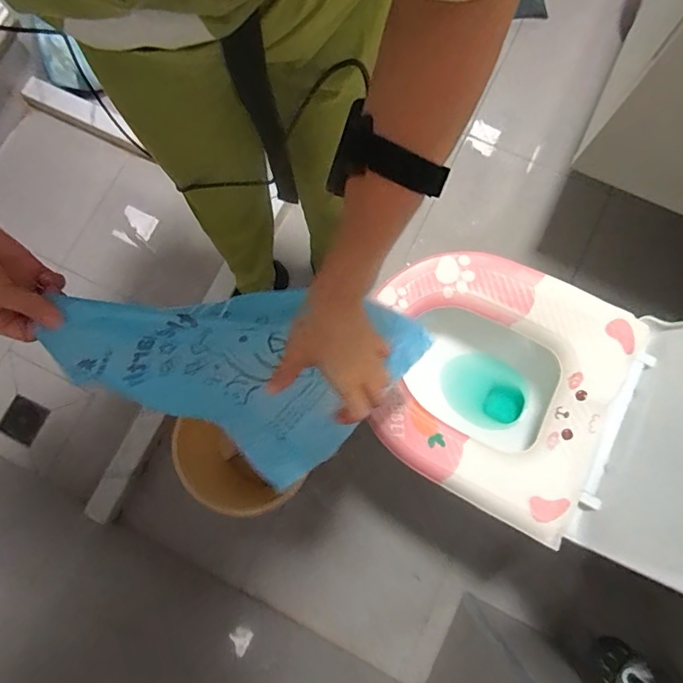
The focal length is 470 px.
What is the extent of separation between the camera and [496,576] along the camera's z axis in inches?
40.85

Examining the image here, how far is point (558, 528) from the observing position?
66.0cm

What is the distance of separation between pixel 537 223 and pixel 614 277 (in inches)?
9.86

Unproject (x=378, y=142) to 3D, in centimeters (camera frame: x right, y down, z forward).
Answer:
(2.7, -14.2, 33.5)

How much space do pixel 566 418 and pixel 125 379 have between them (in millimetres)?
621

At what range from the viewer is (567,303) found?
0.754m

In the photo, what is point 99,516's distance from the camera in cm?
104.3

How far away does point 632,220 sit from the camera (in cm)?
123.9

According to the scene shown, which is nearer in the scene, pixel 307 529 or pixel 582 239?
pixel 307 529

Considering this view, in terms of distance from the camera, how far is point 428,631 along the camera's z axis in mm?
1020

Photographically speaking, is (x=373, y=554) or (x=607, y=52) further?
(x=607, y=52)

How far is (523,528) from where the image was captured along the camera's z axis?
66.9cm

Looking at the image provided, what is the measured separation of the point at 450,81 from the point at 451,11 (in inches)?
1.33

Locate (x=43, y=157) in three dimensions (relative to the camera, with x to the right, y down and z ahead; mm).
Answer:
(-801, -495, 1263)

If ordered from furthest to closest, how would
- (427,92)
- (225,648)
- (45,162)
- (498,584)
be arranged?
(45,162) → (498,584) → (225,648) → (427,92)

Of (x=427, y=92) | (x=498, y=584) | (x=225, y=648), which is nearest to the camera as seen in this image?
(x=427, y=92)

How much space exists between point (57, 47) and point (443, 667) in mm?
1688

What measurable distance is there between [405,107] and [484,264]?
0.521 meters

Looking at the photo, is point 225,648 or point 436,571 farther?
point 436,571

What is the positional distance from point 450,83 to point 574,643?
1.060m

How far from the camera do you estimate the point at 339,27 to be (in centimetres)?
42.3

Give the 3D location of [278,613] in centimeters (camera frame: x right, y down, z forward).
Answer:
(-13.6, 58.8, 101.7)

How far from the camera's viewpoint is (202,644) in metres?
0.872
